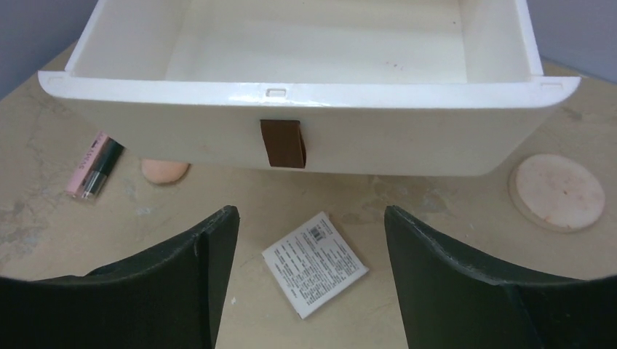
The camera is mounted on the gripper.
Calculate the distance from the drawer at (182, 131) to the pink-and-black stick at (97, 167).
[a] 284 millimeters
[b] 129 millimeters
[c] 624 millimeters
a
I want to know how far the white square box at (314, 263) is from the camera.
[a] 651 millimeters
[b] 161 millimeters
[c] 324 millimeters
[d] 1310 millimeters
c
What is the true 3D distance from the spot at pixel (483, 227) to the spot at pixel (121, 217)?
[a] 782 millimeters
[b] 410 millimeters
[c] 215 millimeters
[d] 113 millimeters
b
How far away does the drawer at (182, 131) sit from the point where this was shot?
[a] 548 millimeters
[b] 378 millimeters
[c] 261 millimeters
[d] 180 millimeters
d
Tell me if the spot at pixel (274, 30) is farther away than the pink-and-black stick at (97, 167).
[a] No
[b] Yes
a
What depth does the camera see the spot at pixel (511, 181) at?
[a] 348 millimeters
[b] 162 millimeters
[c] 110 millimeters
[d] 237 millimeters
a
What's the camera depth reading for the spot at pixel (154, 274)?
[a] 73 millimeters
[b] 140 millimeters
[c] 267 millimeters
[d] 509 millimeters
a
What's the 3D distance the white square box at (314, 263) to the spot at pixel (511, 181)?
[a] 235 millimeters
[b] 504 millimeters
a
